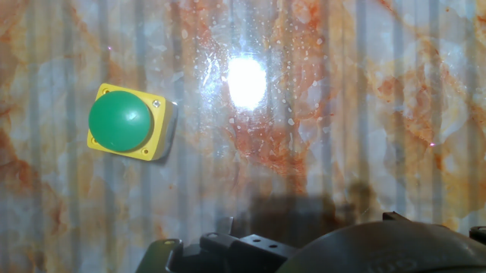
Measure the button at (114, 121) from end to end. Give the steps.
Real size: about 6.0 cm
Edges: (89, 121), (150, 121)
Apparent size = 150 - 89 = 61 px
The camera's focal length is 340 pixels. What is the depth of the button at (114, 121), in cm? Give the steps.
Depth = focal length * real size / apparent size = 340 * 6.0 / 61 = 33.4 cm
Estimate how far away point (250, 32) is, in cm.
42.6
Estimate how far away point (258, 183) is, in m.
0.431
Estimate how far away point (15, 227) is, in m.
0.433
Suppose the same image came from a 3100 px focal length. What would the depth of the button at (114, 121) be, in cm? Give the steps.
Depth = focal length * real size / apparent size = 3100 * 6.0 / 61 = 304.9 cm
